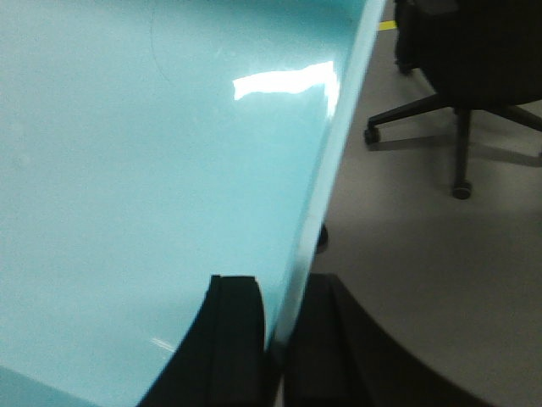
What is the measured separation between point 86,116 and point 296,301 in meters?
0.150

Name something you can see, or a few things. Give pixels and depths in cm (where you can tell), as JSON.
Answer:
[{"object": "blue bin", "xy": [128, 170], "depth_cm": 19.2}, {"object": "chair", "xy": [461, 127]}]

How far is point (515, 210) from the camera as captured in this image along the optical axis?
1308 mm

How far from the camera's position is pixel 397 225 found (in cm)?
136.5

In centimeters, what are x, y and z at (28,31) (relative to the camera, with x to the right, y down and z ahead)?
(-12.2, -8.1, 21.3)

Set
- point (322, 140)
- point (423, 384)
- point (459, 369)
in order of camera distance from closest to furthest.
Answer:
point (423, 384)
point (322, 140)
point (459, 369)

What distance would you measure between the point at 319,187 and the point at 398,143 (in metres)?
1.471

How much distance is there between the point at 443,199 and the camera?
1395 mm

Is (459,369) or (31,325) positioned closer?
(31,325)

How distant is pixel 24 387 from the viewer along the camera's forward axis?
194 millimetres

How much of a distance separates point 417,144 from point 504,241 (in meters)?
0.435

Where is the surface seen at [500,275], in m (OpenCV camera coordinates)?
(0.658, 0.239, 1.196)

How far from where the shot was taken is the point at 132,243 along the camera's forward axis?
0.190 m

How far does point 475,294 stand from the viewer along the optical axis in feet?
3.835

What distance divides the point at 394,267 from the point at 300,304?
1.247 metres

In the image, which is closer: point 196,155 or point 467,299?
point 196,155

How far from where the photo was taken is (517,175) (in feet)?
4.503

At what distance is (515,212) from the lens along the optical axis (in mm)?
1306
